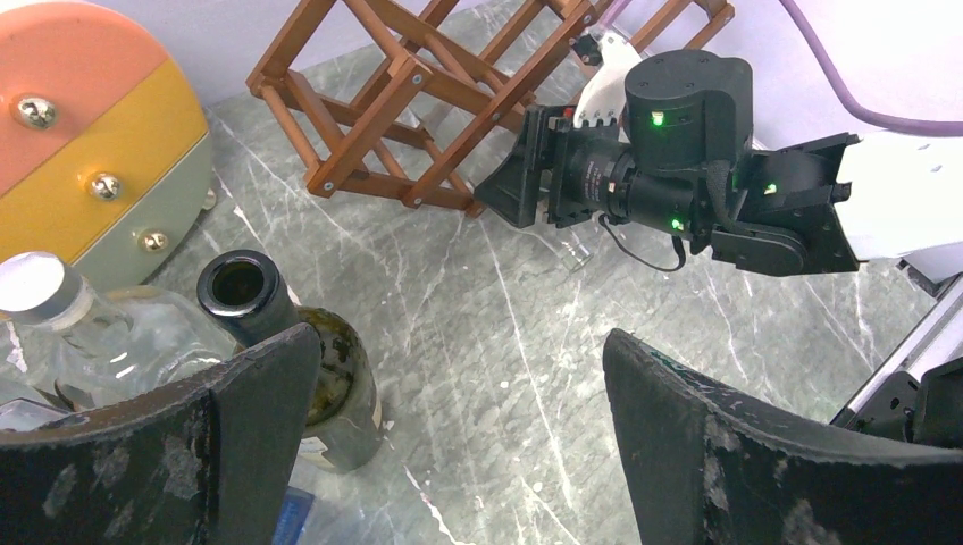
> In the wrist camera image, does the silver cap at column 41, row 284 need to be moved right or left to be at the bottle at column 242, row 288?
right
> If the gripper were moved 10 centimetres forward, would its fingertips pass beyond the silver cap at column 41, row 284?
yes
> Does a forward move of 7.4 centimetres take the gripper's fingertips past the bottle?
yes
